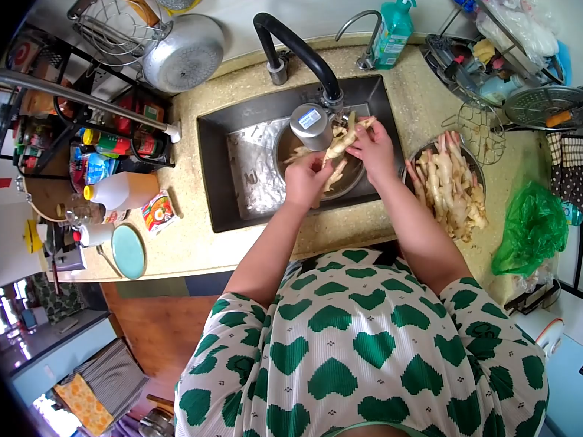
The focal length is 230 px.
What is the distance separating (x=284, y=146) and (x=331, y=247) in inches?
13.86

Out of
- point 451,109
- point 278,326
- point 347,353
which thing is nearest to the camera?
point 347,353

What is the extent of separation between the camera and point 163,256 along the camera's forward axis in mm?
658

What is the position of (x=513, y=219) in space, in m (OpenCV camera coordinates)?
(0.724, 0.014, 0.489)

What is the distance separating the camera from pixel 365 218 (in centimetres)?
56.6

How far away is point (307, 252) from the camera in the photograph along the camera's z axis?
597 millimetres

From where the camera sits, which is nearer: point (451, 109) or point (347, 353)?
point (347, 353)

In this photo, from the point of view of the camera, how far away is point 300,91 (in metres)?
0.605

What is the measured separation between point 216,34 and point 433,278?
0.637 metres

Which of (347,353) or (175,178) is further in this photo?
(175,178)

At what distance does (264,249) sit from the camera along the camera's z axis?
1.339 feet

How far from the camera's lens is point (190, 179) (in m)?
0.621

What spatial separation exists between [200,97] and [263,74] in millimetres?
206

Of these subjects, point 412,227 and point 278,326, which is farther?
point 412,227

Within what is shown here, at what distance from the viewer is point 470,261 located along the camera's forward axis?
1.773 ft

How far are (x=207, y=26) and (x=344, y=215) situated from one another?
1.820ft

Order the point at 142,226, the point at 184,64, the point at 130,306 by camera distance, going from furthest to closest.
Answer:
the point at 130,306 > the point at 142,226 > the point at 184,64

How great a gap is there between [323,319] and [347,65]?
2.034 feet

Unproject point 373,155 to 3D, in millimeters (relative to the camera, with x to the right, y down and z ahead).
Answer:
(152, -118, 402)

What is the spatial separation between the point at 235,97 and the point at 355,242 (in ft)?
1.709

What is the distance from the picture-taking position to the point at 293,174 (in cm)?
46.2

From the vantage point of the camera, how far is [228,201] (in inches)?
33.62

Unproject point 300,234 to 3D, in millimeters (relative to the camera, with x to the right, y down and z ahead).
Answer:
(22, 41, 593)
